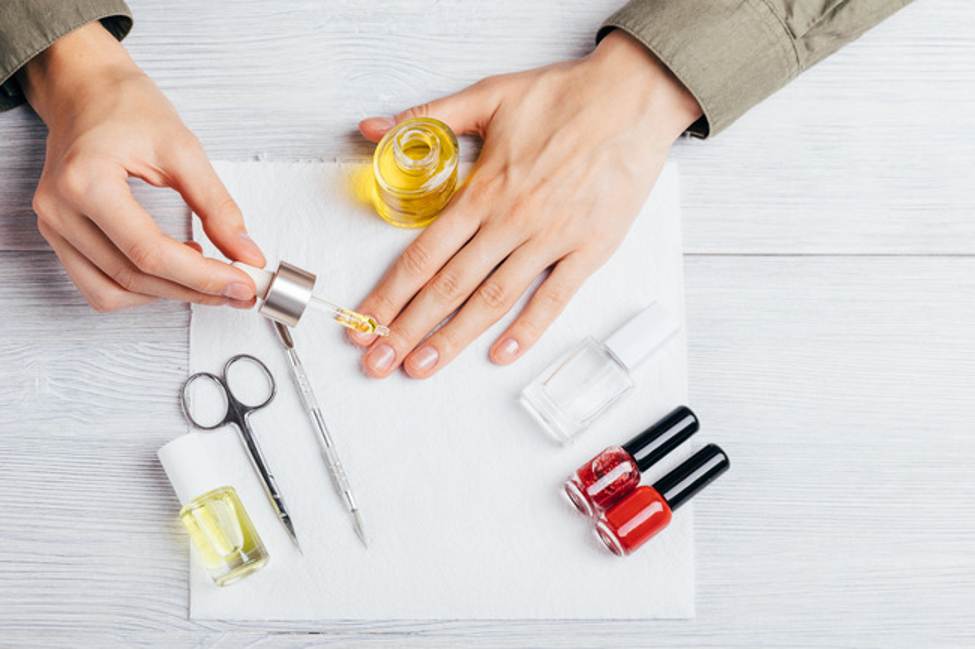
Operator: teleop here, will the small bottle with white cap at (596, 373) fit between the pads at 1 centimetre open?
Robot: No
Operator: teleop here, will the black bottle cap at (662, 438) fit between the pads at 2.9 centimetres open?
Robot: Yes
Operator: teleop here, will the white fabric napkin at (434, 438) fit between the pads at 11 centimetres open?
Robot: No
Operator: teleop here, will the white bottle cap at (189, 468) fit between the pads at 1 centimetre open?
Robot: No
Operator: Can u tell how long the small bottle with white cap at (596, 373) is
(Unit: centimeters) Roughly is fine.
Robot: 8 centimetres
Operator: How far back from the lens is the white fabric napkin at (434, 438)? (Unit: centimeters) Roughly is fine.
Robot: 53 centimetres
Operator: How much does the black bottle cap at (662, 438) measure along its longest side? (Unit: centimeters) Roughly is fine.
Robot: 3 centimetres
